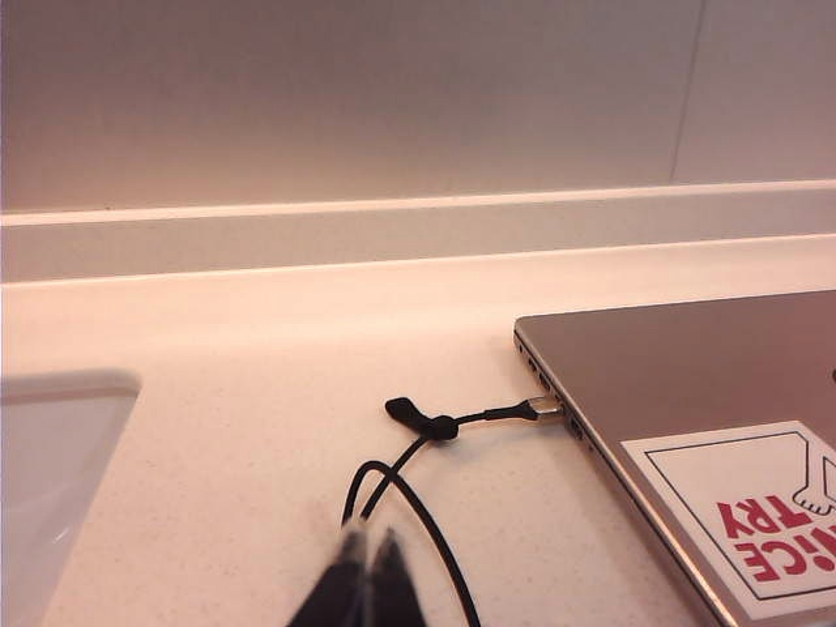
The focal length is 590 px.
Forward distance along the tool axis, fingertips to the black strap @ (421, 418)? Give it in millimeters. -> 177 mm in the pointing direction.
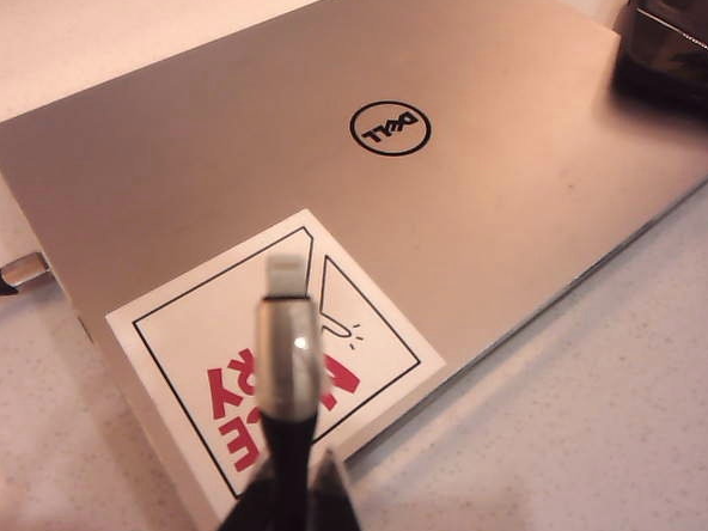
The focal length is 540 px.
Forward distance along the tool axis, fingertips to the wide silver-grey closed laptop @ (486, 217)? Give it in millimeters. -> 151 mm in the pointing direction.
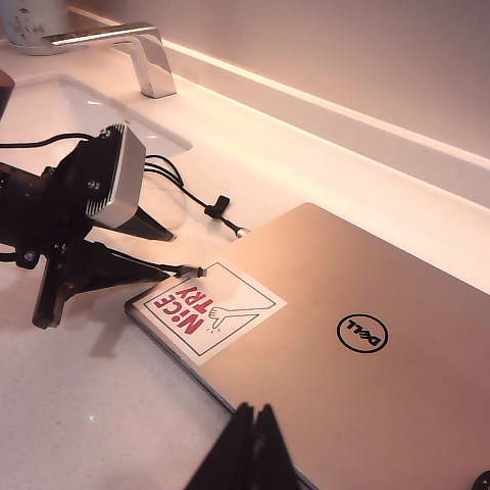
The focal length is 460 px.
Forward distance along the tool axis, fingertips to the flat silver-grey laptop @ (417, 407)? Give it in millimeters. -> 149 mm in the pointing direction.
